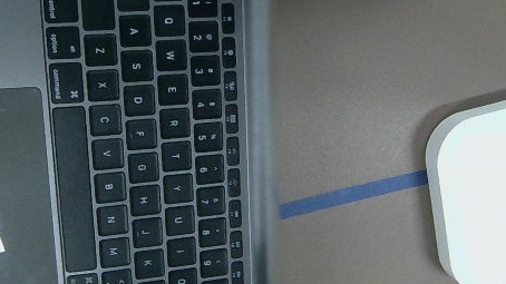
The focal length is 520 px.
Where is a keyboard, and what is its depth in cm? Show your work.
Location: (142, 29)
Opposite edges: (54, 144), (245, 139)
Apparent span = √((245 − 54)² + (144 − 139)²) = 191 px
Actual span ≈ 10.7 cm
Distance = focal length × actual span / apparent span = 520 × 10.7 / 191 = 29.1 cm
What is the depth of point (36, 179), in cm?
28.5
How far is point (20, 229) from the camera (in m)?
0.287
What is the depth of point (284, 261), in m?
0.324
